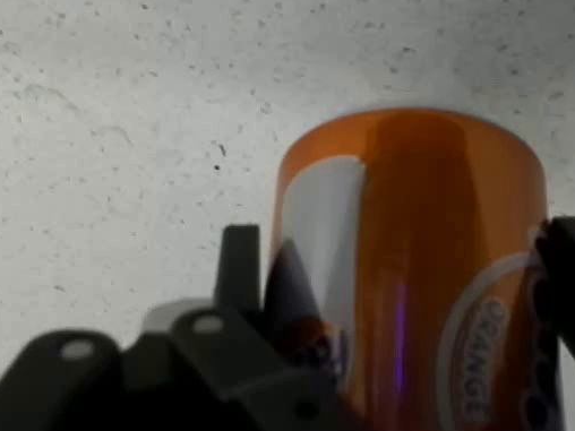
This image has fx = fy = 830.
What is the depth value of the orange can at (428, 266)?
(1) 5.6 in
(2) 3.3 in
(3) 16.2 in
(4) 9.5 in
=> (1)
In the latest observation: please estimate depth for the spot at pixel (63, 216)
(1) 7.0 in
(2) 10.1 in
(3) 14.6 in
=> (3)
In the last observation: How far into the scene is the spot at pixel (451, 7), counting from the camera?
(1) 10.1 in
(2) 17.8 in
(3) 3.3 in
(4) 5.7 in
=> (1)
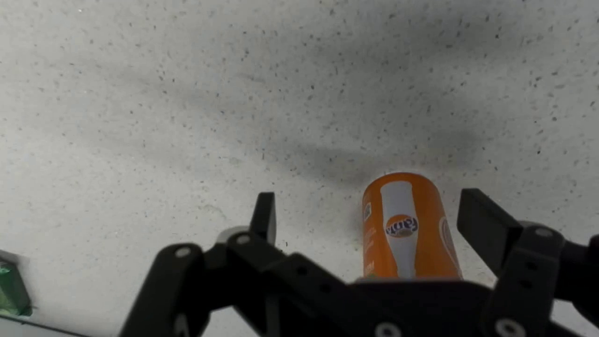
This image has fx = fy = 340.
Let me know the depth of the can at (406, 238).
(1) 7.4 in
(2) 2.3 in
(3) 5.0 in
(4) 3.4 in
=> (1)
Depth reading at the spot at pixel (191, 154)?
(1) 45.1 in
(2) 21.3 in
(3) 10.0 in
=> (3)
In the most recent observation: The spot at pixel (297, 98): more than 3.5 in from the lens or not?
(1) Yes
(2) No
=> (1)
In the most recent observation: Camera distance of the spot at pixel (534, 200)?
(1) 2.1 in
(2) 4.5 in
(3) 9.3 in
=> (3)
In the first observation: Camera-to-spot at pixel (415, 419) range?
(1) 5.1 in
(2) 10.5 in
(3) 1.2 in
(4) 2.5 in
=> (1)
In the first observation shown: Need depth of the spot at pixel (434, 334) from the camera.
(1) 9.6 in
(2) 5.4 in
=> (2)
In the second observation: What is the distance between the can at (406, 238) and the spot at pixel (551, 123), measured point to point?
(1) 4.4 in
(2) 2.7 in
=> (1)
